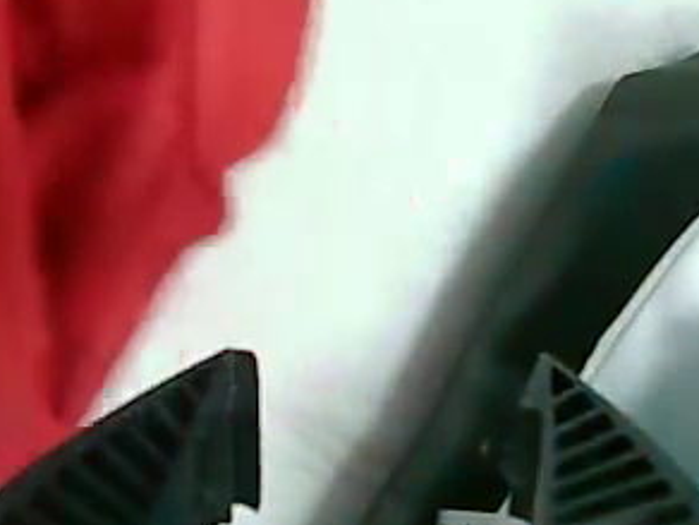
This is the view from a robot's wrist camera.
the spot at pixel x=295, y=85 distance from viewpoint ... 19.7 centimetres
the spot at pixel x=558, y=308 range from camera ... 19.4 centimetres
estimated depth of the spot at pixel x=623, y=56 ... 22.1 centimetres
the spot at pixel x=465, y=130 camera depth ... 20.8 centimetres
